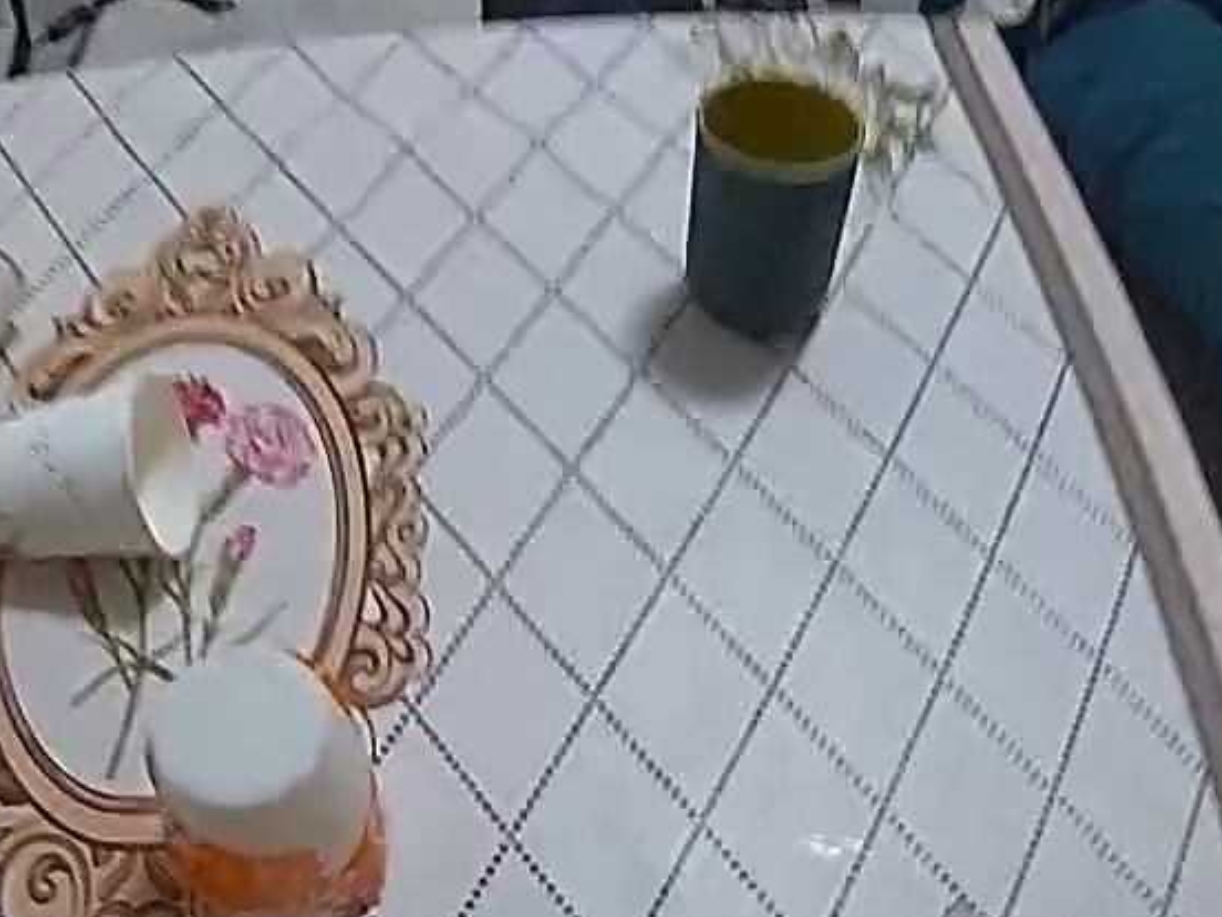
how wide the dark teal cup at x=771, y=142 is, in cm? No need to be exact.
6 cm
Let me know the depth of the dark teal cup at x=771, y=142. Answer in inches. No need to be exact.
22 in
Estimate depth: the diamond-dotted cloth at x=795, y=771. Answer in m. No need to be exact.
0.49 m
